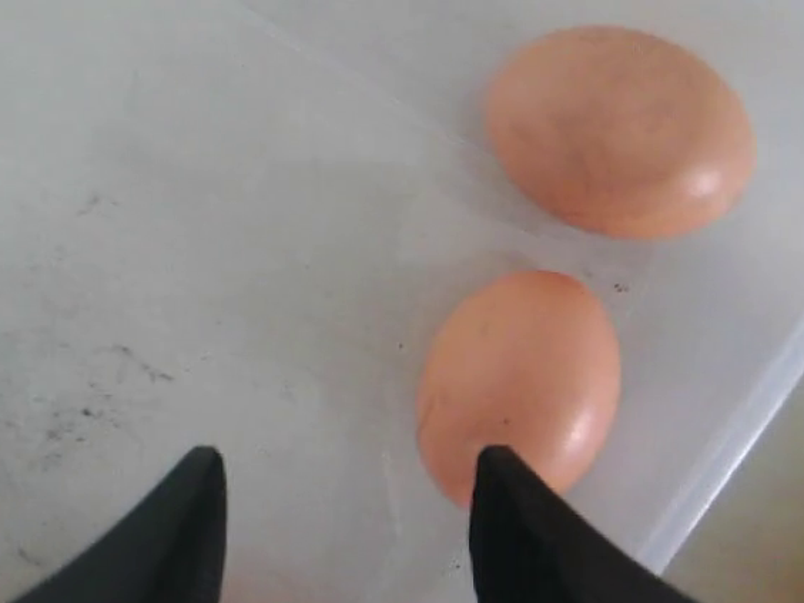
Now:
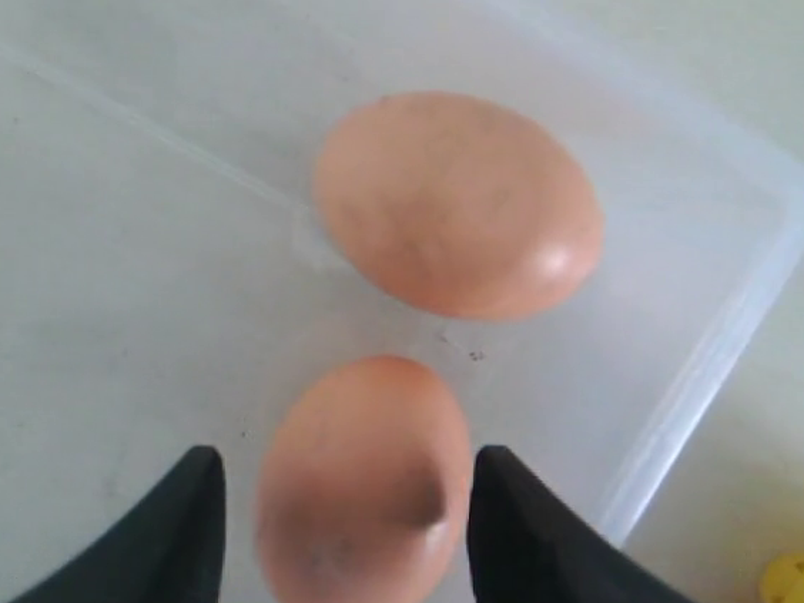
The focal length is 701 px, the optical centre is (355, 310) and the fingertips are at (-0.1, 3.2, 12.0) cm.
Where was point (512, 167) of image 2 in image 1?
[672, 89]
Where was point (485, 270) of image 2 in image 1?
[642, 182]
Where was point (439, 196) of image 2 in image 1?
[604, 110]
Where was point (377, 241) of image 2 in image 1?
[542, 153]
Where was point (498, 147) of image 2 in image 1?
[659, 71]
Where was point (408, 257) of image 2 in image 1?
[570, 168]
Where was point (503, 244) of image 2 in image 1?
[661, 158]
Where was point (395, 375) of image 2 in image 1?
[548, 288]
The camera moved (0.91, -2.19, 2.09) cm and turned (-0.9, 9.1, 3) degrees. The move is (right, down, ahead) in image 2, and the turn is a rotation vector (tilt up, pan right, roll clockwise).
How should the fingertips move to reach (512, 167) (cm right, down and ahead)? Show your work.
Match in image 1: (672, 89)
Lens distortion: small
With the camera's turn undone = (672, 89) rotated by (0.9, -9.1, -3) degrees = (536, 77)
Parallax in y = 77 - 167 = -90 px
Pixels from centre = 77 - 310 = -233 px
Depth = (focal length * move down - pixels from centre * move ahead) / parallax = (701 * (-2.19) - (-233) * 2.09) / (-90) = (-1535.19 - (-486.97)) / (-90) = -1048.22 / (-90) = 11.6 cm
Right of the camera = (x - centre x) * depth / focal length = (512 - 355) * 11.6 / 701 = 2.6 cm
Down from the camera = (y - centre y) * depth / focal length = (167 - 310) * 11.6 / 701 = -2.4 cm
Offset = (right, down, depth) - fingertips = (2.6, -2.4, 11.6) - (-0.1, 3.2, 12.0) = (2.7, -5.6, -0.4) cm
Between the fingers? no
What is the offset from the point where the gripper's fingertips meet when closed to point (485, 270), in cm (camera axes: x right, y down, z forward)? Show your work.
Match in image 1: (642, 182)
Lens distortion: small
With the camera's turn undone = (642, 182) rotated by (0.9, -9.1, -3) degrees = (513, 166)
Parallax in y = 166 - 270 = -104 px
Pixels from centre = 166 - 310 = -144 px
Depth = (focal length * move down - pixels from centre * move ahead) / parallax = (701 * (-2.19) - (-144) * 2.09) / (-104) = (-1535.19 - (-300.96)) / (-104) = -1234.23 / (-104) = 11.9 cm
Right of the camera = (x - centre x) * depth / focal length = (485 - 355) * 11.9 / 701 = 2.2 cm
Down from the camera = (y - centre y) * depth / focal length = (270 - 310) * 11.9 / 701 = -0.7 cm
Offset = (right, down, depth) - fingertips = (2.2, -0.7, 11.9) - (-0.1, 3.2, 12.0) = (2.3, -3.9, -0.1) cm
Between the fingers? no
